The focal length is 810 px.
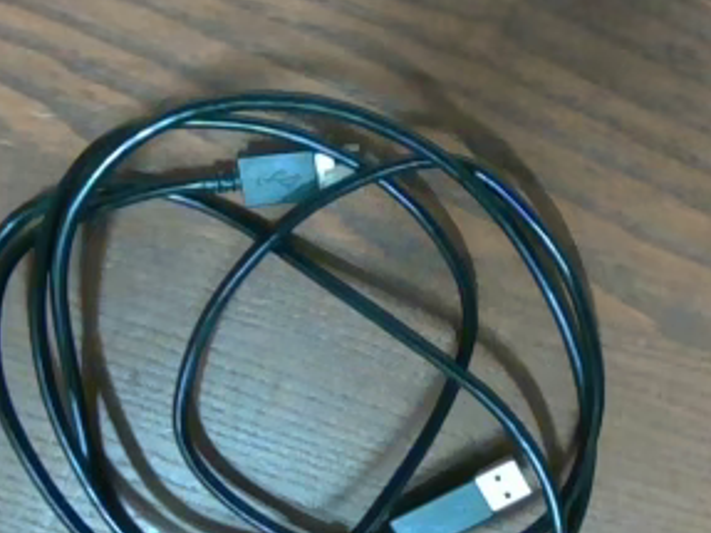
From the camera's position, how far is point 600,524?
0.23m

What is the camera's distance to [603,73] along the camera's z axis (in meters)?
0.23

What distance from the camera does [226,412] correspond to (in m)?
0.23

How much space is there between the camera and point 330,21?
0.760ft

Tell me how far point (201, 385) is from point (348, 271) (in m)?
0.05

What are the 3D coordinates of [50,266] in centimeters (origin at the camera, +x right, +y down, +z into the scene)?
(-8.1, 0.0, 21.8)

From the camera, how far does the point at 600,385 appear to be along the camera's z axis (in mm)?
224

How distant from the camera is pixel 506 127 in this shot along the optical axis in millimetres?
230

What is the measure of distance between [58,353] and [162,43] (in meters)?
0.09

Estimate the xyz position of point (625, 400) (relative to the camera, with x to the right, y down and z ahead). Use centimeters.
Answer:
(7.9, 3.9, 22.8)

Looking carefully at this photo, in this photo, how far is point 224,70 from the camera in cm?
23.2

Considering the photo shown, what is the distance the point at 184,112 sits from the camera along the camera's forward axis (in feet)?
0.73

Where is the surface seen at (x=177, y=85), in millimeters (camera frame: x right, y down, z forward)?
(-49, -50, 232)

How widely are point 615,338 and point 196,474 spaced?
0.13 metres

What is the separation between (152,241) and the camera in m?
0.23

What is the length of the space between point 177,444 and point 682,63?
0.18 metres

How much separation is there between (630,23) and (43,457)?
208 mm

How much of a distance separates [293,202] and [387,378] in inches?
2.22
